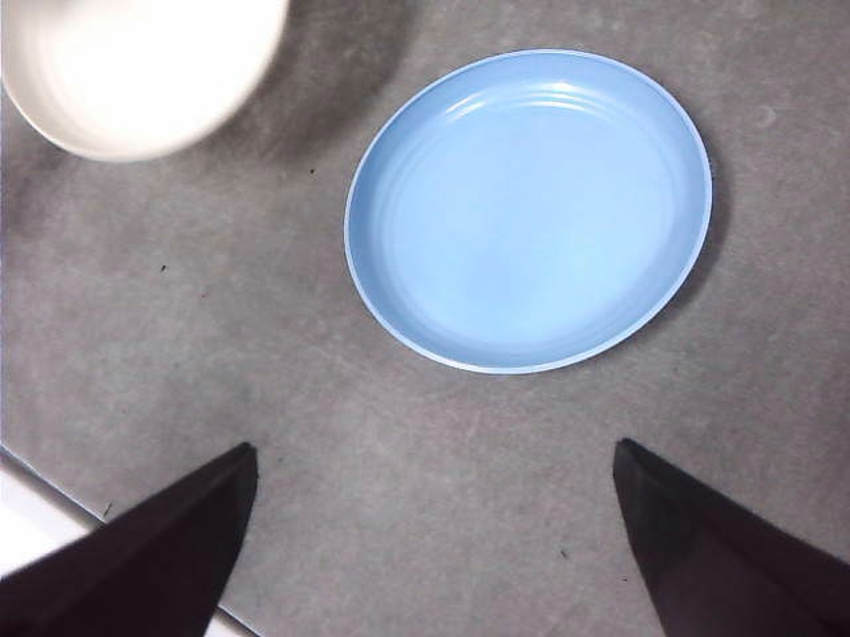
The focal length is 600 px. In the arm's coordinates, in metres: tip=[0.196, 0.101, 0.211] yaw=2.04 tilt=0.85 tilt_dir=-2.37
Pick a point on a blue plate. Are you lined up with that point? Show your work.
Blue plate: pixel (529, 209)
Where the gripper would land if it went straight down: (559, 536)
Error right in the image ≈ -0.001 m
Error up in the image ≈ 0.179 m
Image right, in the arm's axes = (cos(yaw), sin(yaw)) = (cos(2.04), sin(2.04)) = (-0.452, 0.892)
Image up, in the arm's axes = (-sin(yaw), cos(yaw)) = (-0.892, -0.452)
Move = error right · image right + error up · image up = -0.001 · (-0.452, 0.892) + 0.179 · (-0.892, -0.452) = (-0.159, -0.082) m
Goal = tip + move = (0.196, 0.101) + (-0.159, -0.082) = (0.037, 0.019) m
Length of the move = √((-0.159)² + (-0.082)²) = 0.179 m
Lined up (within 0.02 m)? 0.179 ≥ 0.02, so no
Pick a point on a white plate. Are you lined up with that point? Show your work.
White plate: pixel (122, 80)
Where the gripper would land if it went straight down: (559, 536)
Error right in the image ≈ -0.256 m
Error up in the image ≈ 0.286 m
Image right, in the arm's axes = (cos(yaw), sin(yaw)) = (cos(2.04), sin(2.04)) = (-0.452, 0.892)
Image up, in the arm's axes = (-sin(yaw), cos(yaw)) = (-0.892, -0.452)
Move = error right · image right + error up · image up = -0.256 · (-0.452, 0.892) + 0.286 · (-0.892, -0.452) = (-0.139, -0.358) m
Goal = tip + move = (0.196, 0.101) + (-0.139, -0.358) = (0.057, -0.257) m
Length of the move = √((-0.139)² + (-0.358)²) = 0.384 m
Lined up (within 0.02 m)? 0.384 ≥ 0.02, so no
